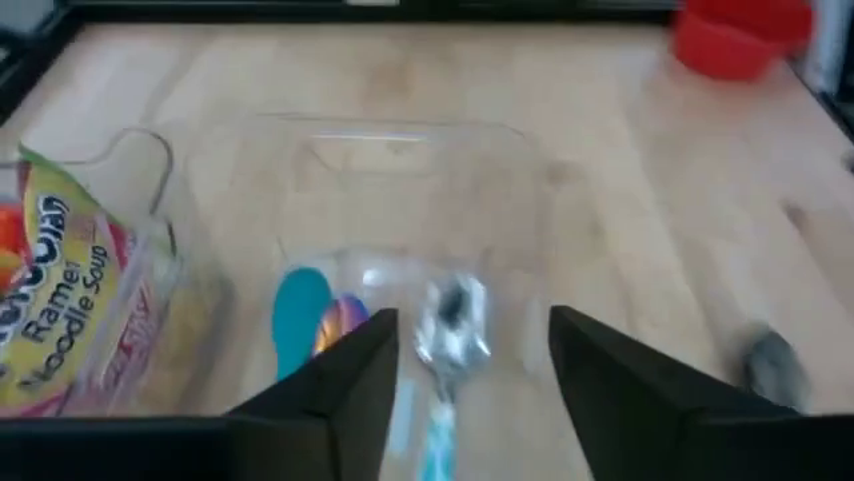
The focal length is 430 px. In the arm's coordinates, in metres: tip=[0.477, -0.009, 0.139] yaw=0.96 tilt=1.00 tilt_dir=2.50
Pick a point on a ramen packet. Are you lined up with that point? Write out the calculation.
Ramen packet: at (60, 294)
Spot straight below the gripper: (439, 451)
Gap right in the picture ≈ -0.151 m
Gap up in the picture ≈ 0.033 m
Picture right, in the arm's axes = (cos(yaw), sin(yaw)) = (cos(0.96), sin(0.96)) = (0.574, 0.819)
Picture up, in the arm's axes = (-sin(yaw), cos(yaw)) = (-0.819, 0.574)
Move = gap right × picture right + gap up × picture up = -0.151 × (0.574, 0.819) + 0.033 × (-0.819, 0.574) = (-0.114, -0.105) m
Target = tip + move = (0.477, -0.009) + (-0.114, -0.105) = (0.363, -0.114) m
Distance to move = √((-0.114)² + (-0.105)²) = 0.155 m
Lined up (within 0.02 m)? 0.155 ≥ 0.02, so no
